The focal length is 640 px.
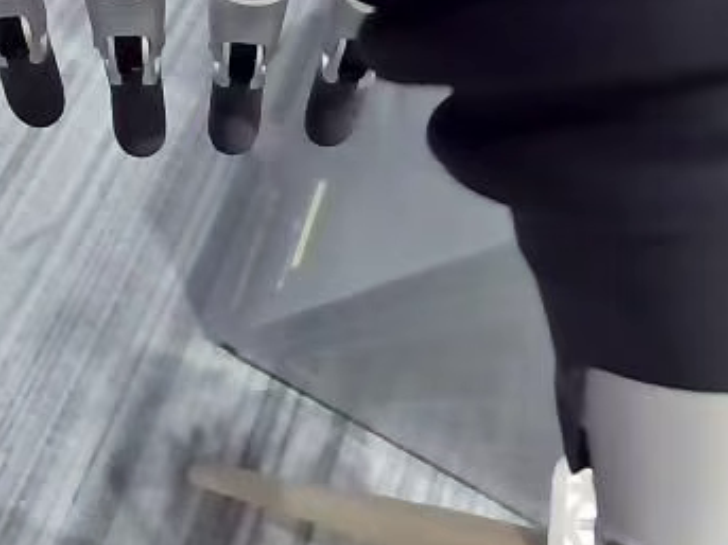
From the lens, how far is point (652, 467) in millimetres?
86

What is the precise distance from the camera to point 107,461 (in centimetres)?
55.7

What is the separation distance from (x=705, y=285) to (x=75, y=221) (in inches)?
23.52

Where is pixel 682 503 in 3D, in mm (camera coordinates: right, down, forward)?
(39, 29, 90)

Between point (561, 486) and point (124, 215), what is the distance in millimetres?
468

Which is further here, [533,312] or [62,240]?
[62,240]

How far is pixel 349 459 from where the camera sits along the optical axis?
26.98 inches

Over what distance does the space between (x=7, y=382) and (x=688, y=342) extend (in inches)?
22.60

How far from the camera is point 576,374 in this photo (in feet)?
0.276

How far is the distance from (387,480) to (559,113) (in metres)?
0.684

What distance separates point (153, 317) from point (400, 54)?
1.887 ft

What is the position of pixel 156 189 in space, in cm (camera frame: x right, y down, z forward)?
(-21.0, -8.3, 62.2)

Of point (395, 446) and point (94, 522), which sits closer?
point (94, 522)

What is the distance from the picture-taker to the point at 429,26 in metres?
0.062

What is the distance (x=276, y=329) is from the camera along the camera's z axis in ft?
2.016

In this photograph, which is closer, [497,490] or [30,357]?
[30,357]

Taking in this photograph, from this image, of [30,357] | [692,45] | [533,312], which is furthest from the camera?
[30,357]

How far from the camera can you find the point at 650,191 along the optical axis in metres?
0.059

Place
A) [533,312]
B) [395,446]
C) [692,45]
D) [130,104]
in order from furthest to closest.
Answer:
[395,446], [533,312], [130,104], [692,45]

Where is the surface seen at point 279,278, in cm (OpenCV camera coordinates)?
(-8.7, 0.7, 64.5)

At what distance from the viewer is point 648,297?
6.7 cm

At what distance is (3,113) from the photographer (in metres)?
0.555

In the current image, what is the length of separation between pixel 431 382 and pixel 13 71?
0.493 meters
